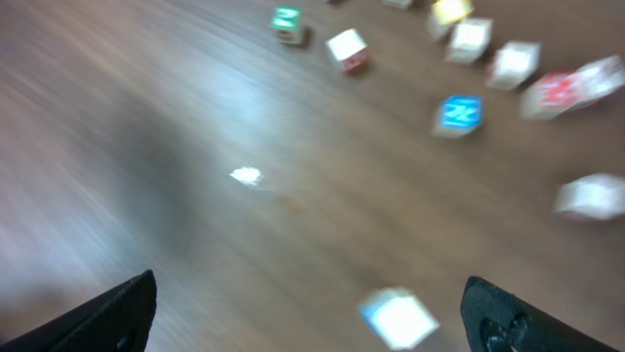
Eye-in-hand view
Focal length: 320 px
Which half of the photo could you skip when looking for the pale wooden alphabet-cube tower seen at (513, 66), right or left?
1. right 2. left
-> 2
Spin the picture half a turn in its own plane. Which side of the pale wooden alphabet-cube tower is the pale wooden red-bordered cube seen at (346, 45) on then, left or right?
1. right 2. left
-> 1
If the pale wooden red-bordered cube seen at (346, 45) were slid straight toward the blue-faced wooden cube seen at (459, 115), would it move right or left across the image?
1. left 2. right
-> 2
